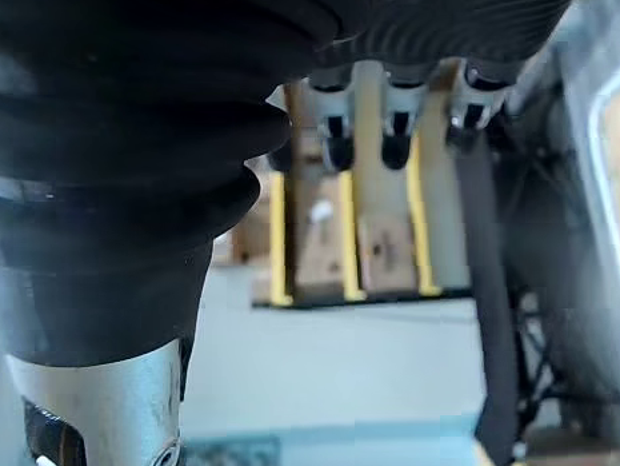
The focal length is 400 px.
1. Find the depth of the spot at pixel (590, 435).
1.179 m
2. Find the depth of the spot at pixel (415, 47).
0.085 m
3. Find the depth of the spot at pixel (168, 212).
0.066 m
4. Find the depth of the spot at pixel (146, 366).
0.083 m
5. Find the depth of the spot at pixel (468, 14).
0.075 m
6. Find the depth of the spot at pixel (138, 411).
0.087 m
